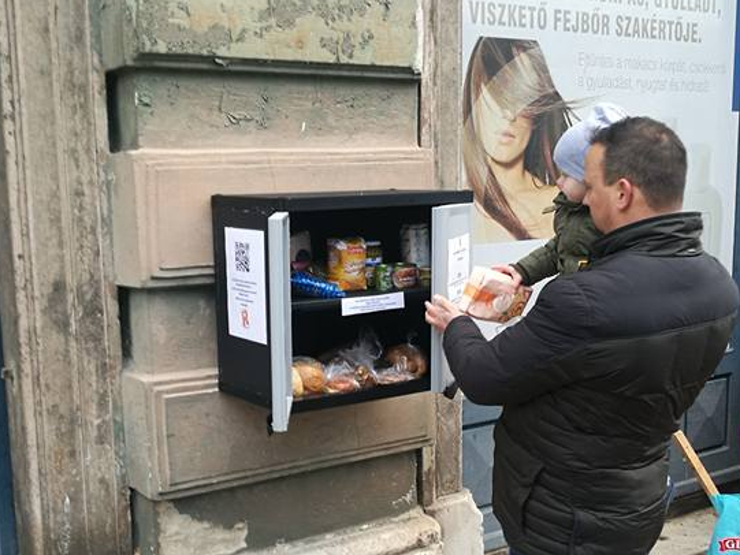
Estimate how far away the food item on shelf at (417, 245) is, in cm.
276.8
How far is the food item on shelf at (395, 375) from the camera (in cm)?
273.4
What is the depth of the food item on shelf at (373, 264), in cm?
270.1
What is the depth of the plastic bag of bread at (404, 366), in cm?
277.7
